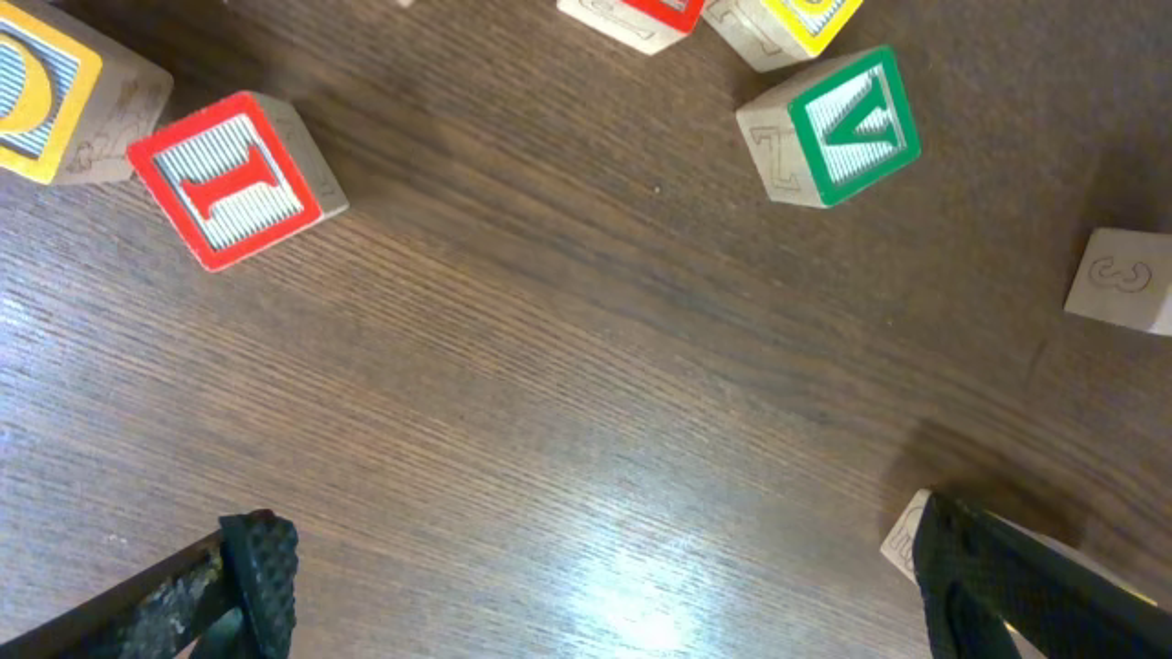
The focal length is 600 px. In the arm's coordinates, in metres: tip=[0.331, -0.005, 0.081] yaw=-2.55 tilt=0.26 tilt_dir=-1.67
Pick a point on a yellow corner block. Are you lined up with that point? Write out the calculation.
Yellow corner block: at (50, 70)
Where the gripper would land: (533, 364)
Offset right in the picture ≈ -0.097 m
Offset up in the picture ≈ 0.076 m
Picture right, in the arm's axes = (cos(yaw), sin(yaw)) = (cos(-2.55), sin(-2.55)) = (-0.830, -0.558)
Picture up, in the arm's axes = (-sin(yaw), cos(yaw)) = (0.558, -0.830)
Move = offset right · picture right + offset up · picture up = -0.097 · (-0.830, -0.558) + 0.076 · (0.558, -0.830) = (0.123, -0.009) m
Goal = tip + move = (0.331, -0.005) + (0.123, -0.009) = (0.454, -0.014) m
Distance to move = √(0.123² + (-0.009)²) = 0.123 m
Lined up (within 0.02 m)? 0.123 ≥ 0.02, so no
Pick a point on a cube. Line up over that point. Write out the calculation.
Cube: at (828, 127)
Where the gripper would land: (533, 364)
Offset right in the picture ≈ 0.073 m
Offset up in the picture ≈ 0.069 m
Picture right, in the arm's axes = (cos(yaw), sin(yaw)) = (cos(-2.55), sin(-2.55)) = (-0.830, -0.558)
Picture up, in the arm's axes = (-sin(yaw), cos(yaw)) = (0.558, -0.830)
Move = offset right · picture right + offset up · picture up = 0.073 · (-0.830, -0.558) + 0.069 · (0.558, -0.830) = (-0.022, -0.098) m
Goal = tip + move = (0.331, -0.005) + (-0.022, -0.098) = (0.309, -0.103) m
Distance to move = √((-0.022)² + (-0.098)²) = 0.100 m
Already lined up (within 0.02 m)? 0.100 ≥ 0.02, so no
